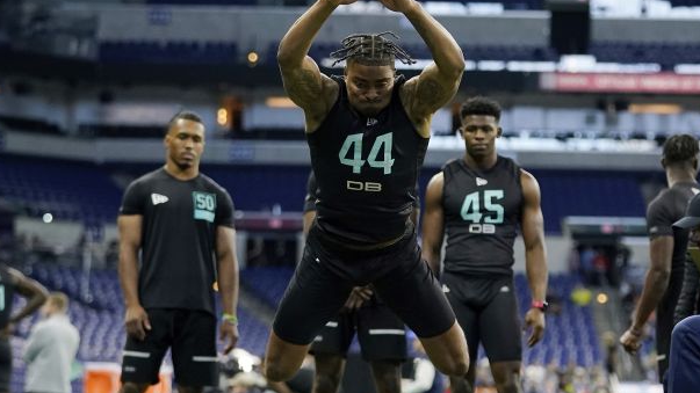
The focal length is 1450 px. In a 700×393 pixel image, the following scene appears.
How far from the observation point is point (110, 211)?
40785 millimetres

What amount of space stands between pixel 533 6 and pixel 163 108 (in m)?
11.7

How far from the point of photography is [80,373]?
23.7 meters

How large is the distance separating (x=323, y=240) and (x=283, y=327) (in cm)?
54

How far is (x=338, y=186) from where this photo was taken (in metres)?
6.98

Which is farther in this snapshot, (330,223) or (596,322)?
(596,322)

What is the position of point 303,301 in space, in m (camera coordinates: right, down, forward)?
(-0.23, 0.54, 7.39)

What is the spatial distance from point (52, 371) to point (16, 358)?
14.8m

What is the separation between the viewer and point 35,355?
1385 centimetres

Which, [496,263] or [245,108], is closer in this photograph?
[496,263]

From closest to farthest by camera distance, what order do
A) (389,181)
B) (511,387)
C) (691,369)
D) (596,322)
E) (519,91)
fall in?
(691,369) → (389,181) → (511,387) → (596,322) → (519,91)

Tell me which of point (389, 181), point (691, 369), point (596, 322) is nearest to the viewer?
point (691, 369)

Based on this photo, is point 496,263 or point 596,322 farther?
point 596,322

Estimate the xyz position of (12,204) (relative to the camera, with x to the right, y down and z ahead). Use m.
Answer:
(-8.93, 0.22, 38.79)

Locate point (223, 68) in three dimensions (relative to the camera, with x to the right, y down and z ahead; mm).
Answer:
(-3731, -3772, 43128)

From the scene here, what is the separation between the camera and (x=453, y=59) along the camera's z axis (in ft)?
21.2

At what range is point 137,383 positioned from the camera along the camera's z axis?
8865mm

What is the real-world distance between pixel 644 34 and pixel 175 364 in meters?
36.8

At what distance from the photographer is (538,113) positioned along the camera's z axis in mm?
43892

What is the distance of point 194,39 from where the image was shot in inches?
1726

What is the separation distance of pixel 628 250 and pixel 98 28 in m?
17.0

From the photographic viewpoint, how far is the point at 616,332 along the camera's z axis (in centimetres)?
3486

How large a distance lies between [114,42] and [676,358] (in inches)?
1529
